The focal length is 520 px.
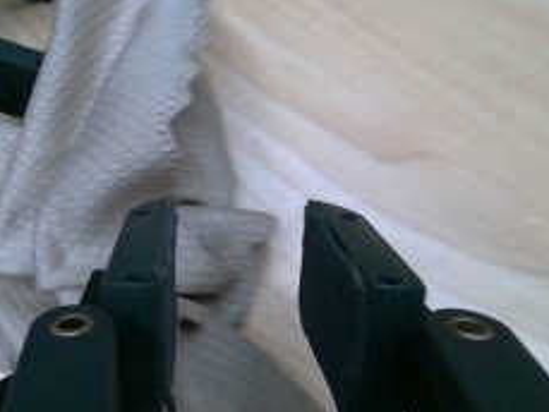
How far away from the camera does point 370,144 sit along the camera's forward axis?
16.3 cm

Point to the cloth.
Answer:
(99, 120)

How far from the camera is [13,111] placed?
0.158 m

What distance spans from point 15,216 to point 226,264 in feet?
0.182

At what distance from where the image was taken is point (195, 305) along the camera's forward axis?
5.02 inches

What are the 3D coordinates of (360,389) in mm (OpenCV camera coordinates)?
(12, 26, 76)

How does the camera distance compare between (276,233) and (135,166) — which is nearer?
(135,166)

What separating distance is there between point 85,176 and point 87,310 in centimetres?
6.3

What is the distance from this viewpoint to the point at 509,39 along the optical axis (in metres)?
0.183

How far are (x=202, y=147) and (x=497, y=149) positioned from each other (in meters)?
0.086

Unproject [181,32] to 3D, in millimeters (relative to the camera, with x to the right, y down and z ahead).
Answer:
(-26, -48, 145)

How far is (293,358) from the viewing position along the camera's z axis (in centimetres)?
13.2

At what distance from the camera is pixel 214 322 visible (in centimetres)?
12.2

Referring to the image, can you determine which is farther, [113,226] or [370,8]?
[370,8]

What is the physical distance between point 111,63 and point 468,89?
10.9 centimetres

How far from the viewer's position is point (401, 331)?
75 millimetres

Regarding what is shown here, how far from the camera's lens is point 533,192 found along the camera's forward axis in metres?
0.156
